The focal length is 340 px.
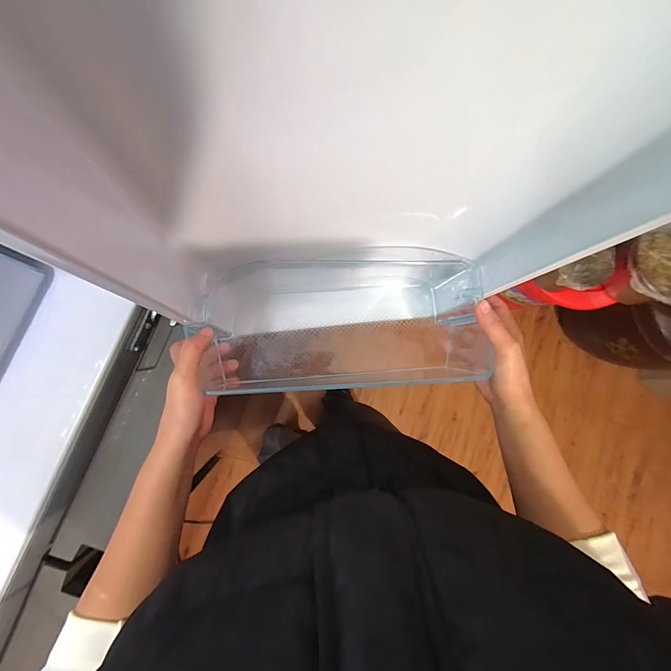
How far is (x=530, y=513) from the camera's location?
0.336m

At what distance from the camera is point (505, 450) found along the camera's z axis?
35.8 cm

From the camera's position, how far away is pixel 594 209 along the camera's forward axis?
0.691ft

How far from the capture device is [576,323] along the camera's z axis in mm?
1342

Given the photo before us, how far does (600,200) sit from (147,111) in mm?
260

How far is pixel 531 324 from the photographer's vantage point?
141.8cm

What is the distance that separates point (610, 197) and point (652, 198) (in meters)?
0.022

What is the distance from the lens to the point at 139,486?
296mm

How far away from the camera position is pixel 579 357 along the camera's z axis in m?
1.485

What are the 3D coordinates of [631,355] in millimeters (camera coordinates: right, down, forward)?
(1004, 67, 1144)

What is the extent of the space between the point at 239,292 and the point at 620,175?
0.368 meters

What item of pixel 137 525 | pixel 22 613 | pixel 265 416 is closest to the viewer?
pixel 137 525

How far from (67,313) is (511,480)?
0.587 metres

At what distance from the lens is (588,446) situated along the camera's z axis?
1470 millimetres

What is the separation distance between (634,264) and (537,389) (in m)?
0.717

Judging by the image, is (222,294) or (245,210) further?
(222,294)

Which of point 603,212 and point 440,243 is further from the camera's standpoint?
point 440,243

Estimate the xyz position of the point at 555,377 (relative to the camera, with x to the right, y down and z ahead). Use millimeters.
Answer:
(928, 176, 1423)

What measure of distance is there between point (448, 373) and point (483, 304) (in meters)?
0.133

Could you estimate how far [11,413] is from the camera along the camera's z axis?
0.444 m

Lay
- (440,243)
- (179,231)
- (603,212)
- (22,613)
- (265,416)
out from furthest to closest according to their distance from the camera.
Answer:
1. (265,416)
2. (22,613)
3. (440,243)
4. (179,231)
5. (603,212)

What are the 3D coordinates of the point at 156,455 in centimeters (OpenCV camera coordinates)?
(-15.9, 10.6, 29.9)

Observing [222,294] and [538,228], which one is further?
[222,294]
